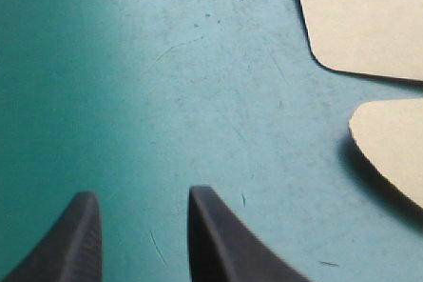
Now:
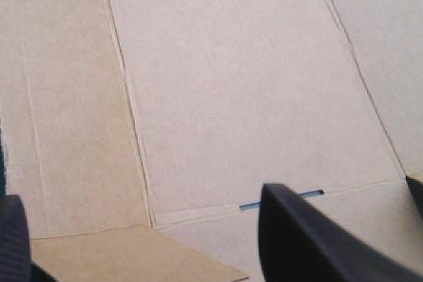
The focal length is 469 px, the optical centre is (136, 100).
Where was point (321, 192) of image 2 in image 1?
out of view
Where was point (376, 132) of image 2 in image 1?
out of view
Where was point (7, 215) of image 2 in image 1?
on the gripper
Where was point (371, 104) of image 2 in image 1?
out of view
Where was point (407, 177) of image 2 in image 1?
out of view
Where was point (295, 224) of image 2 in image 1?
on the gripper
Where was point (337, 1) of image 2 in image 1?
out of view
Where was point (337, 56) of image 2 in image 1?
out of view
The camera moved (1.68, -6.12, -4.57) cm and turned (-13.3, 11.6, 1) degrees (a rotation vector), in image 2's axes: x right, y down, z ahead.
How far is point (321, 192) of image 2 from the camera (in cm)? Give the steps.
Match in image 1: out of view, so can't triangulate
Depth ~ 32.3 cm
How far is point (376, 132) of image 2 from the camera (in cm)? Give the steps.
Match in image 1: out of view, so can't triangulate
Depth ~ 34.0 cm
